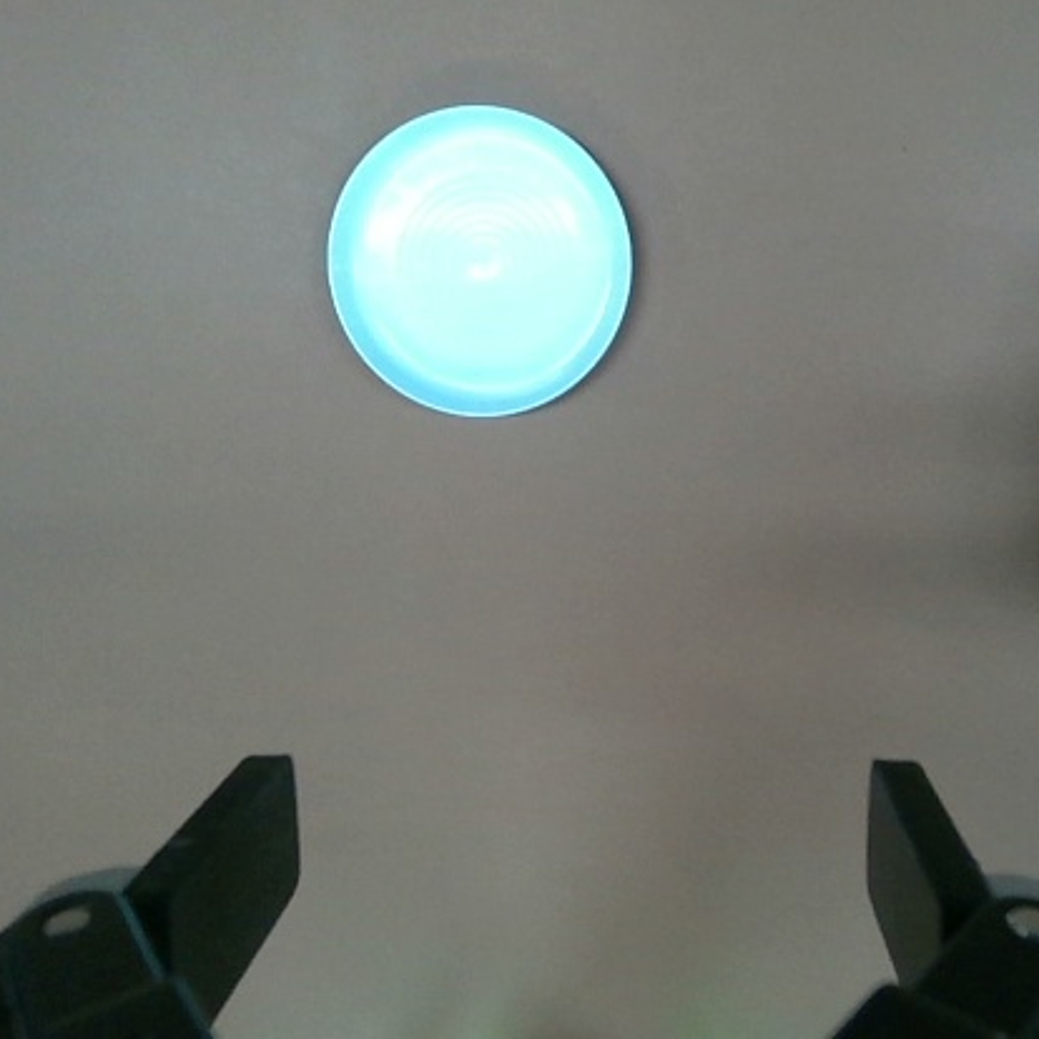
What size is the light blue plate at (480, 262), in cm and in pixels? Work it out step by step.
Actual span ≈ 18.5 cm
Edges: (480, 106), (480, 415)
Apparent span = 415 − 106 = 309 px
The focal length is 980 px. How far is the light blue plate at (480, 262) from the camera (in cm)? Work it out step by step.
Depth = focal length × actual span / apparent span = 980 × 18.5 / 309 = 58.7 cm
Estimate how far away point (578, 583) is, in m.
0.634
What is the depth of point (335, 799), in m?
0.667
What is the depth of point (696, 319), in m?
0.604
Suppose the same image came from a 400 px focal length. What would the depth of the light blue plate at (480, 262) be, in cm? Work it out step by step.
Depth = focal length × actual span / apparent span = 400 × 18.5 / 309 = 23.9 cm
